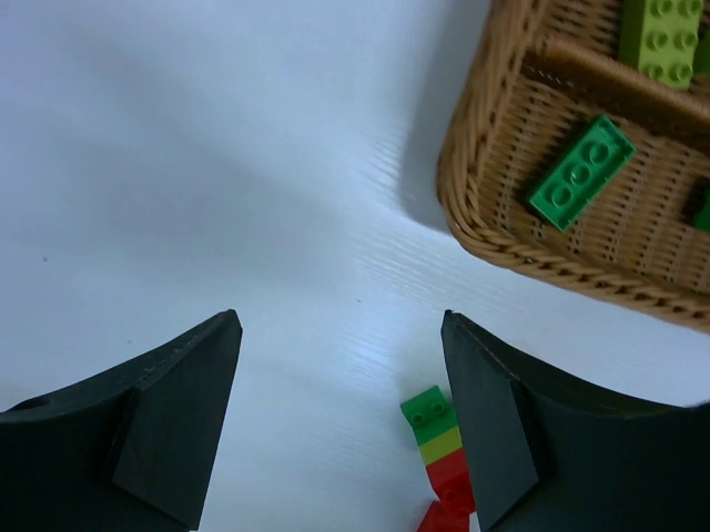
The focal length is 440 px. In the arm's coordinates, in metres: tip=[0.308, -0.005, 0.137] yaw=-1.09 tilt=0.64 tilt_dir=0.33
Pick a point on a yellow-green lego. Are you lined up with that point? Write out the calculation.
Yellow-green lego: pixel (659, 28)
Spot straight below the gripper: (323, 247)
Gap right in the image ≈ 0.181 m
Gap up in the image ≈ 0.123 m
Image right, in the arm's axes = (cos(yaw), sin(yaw)) = (cos(-1.09), sin(-1.09)) = (0.462, -0.887)
Image up, in the arm's axes = (-sin(yaw), cos(yaw)) = (0.887, 0.462)
Move = gap right * image right + gap up * image up = 0.181 * (0.462, -0.887) + 0.123 * (0.887, 0.462) = (0.193, -0.104) m
New position = tip + move = (0.308, -0.005) + (0.193, -0.104) = (0.501, -0.109) m
Distance to move = sqrt(0.193^2 + (-0.104)^2) = 0.219 m
Lined up (within 0.02 m)? 0.219 >= 0.02, so no
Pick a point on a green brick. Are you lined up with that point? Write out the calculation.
Green brick: pixel (602, 150)
Spot straight below the gripper: (323, 247)
Gap right in the image ≈ 0.167 m
Gap up in the image ≈ 0.060 m
Image right, in the arm's axes = (cos(yaw), sin(yaw)) = (cos(-1.09), sin(-1.09)) = (0.462, -0.887)
Image up, in the arm's axes = (-sin(yaw), cos(yaw)) = (0.887, 0.462)
Move = gap right * image right + gap up * image up = 0.167 * (0.462, -0.887) + 0.060 * (0.887, 0.462) = (0.130, -0.120) m
New position = tip + move = (0.308, -0.005) + (0.130, -0.120) = (0.438, -0.125) m
Distance to move = sqrt(0.130^2 + (-0.120)^2) = 0.177 m
Lined up (within 0.02 m)? 0.177 >= 0.02, so no
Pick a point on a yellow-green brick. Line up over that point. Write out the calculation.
Yellow-green brick: pixel (447, 442)
Spot straight below the gripper: (323, 247)
Gap right in the image ≈ 0.077 m
Gap up in the image ≈ -0.126 m
Image right, in the arm's axes = (cos(yaw), sin(yaw)) = (cos(-1.09), sin(-1.09)) = (0.462, -0.887)
Image up, in the arm's axes = (-sin(yaw), cos(yaw)) = (0.887, 0.462)
Move = gap right * image right + gap up * image up = 0.077 * (0.462, -0.887) + (-0.126) * (0.887, 0.462) = (-0.076, -0.127) m
New position = tip + move = (0.308, -0.005) + (-0.076, -0.127) = (0.232, -0.132) m
Distance to move = sqrt((-0.076)^2 + (-0.127)^2) = 0.148 m
Lined up before moving (within 0.02 m)? 0.148 >= 0.02, so no
